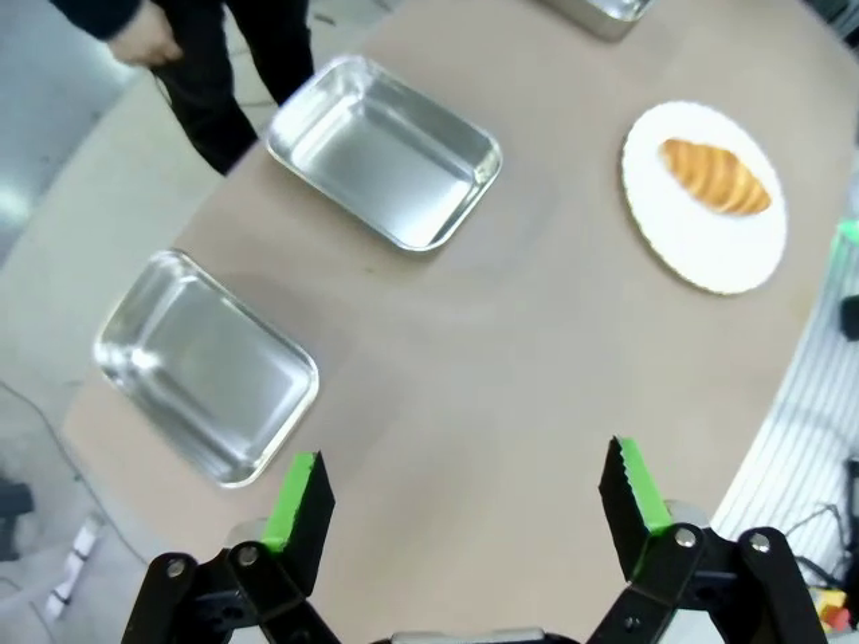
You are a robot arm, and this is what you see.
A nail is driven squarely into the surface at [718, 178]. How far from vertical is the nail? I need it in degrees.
30
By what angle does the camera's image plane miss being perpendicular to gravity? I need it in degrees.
9
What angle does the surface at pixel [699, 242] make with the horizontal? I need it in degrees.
5
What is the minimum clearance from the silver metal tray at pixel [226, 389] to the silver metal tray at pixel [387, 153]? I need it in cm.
11.6
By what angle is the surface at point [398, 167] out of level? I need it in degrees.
1
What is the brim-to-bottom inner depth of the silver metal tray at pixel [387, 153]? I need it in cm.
5.2
